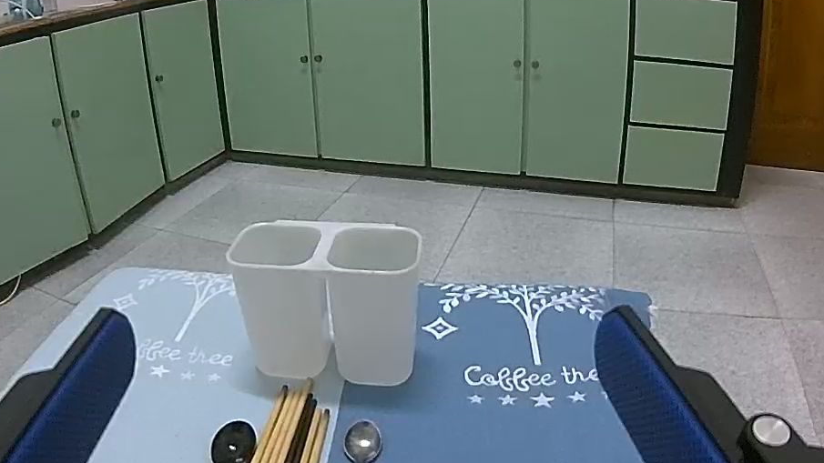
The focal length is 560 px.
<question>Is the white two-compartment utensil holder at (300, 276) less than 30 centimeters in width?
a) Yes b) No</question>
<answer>a) Yes</answer>
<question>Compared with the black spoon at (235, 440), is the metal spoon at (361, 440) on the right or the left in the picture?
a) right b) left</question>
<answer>a) right</answer>
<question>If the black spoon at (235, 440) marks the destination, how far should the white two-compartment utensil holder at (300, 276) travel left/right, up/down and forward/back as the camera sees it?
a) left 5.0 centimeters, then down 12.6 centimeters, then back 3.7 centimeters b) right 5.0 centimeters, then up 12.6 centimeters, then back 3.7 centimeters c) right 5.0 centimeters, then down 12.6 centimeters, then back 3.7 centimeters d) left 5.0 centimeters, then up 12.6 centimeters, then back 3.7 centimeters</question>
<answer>a) left 5.0 centimeters, then down 12.6 centimeters, then back 3.7 centimeters</answer>
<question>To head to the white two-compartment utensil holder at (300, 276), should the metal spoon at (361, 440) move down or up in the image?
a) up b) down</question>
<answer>a) up</answer>
